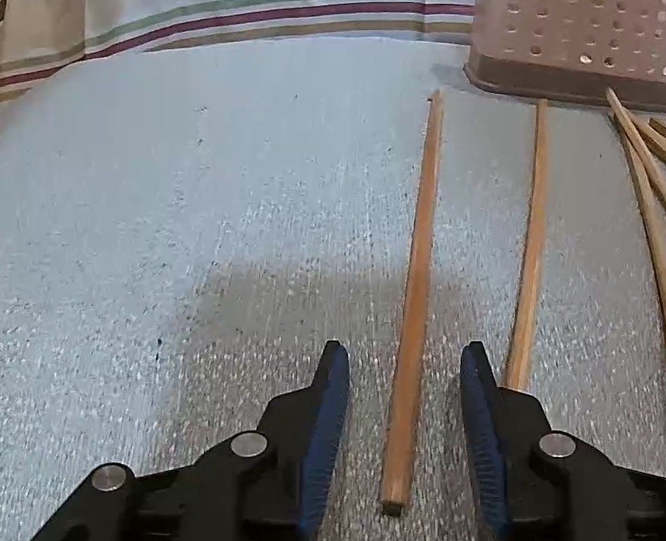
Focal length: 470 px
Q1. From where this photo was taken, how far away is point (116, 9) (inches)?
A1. It's about 18.2 in away.

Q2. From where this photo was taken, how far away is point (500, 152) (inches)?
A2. It's about 8.6 in away.

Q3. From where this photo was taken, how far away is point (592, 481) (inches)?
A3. It's about 2.5 in away.

